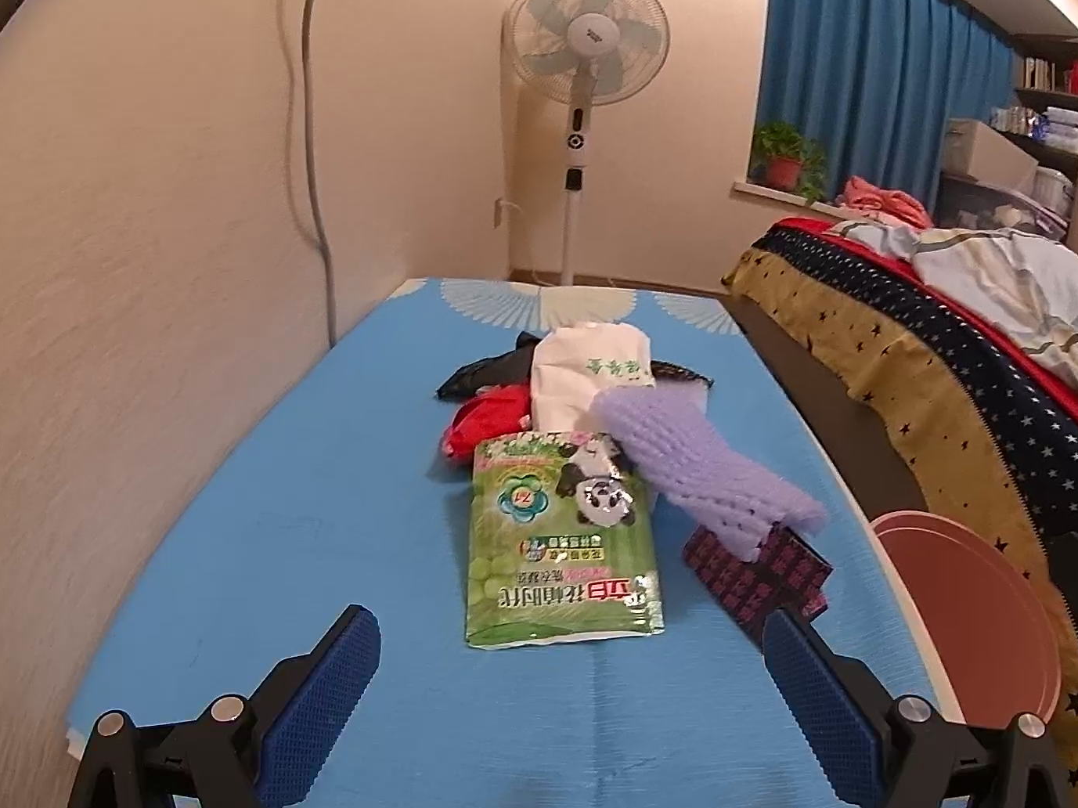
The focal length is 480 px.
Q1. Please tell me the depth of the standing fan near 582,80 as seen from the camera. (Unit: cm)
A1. 97.0 cm

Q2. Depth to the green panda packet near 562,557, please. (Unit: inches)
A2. 9.8 in

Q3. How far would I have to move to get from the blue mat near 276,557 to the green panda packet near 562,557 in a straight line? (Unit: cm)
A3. 16.5 cm

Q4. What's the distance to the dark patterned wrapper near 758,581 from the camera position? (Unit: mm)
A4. 231 mm

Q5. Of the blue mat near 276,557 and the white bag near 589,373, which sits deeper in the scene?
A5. the white bag

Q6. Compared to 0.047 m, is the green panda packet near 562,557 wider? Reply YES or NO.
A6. YES

